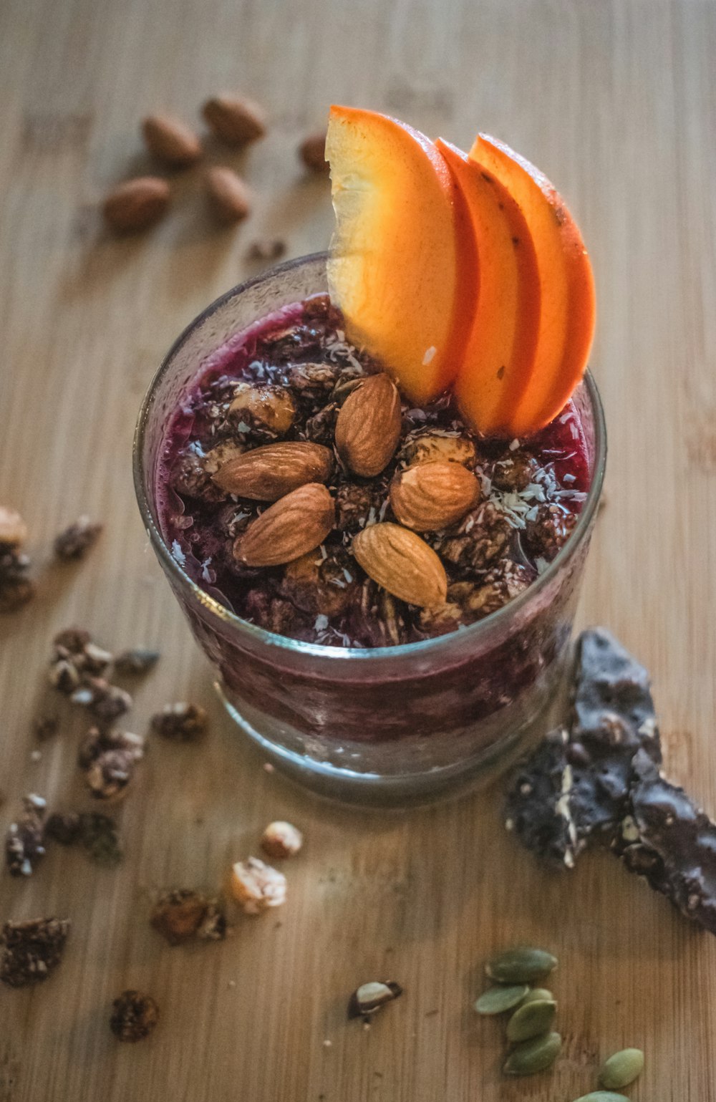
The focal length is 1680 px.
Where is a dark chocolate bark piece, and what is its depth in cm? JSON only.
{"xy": [586, 756], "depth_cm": 35.9}
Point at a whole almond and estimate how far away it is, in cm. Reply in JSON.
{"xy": [274, 470], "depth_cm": 31.3}
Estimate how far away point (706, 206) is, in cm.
42.5
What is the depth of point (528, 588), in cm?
29.9
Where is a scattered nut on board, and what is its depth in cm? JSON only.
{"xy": [137, 204], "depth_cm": 43.1}
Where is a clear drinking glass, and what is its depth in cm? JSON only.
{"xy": [381, 687], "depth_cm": 30.3}
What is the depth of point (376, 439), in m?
0.31
